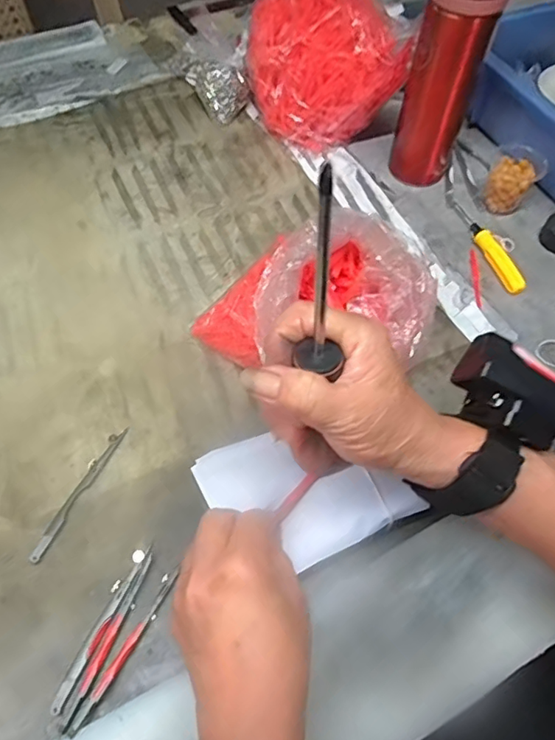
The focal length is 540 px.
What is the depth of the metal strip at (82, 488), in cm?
38.2
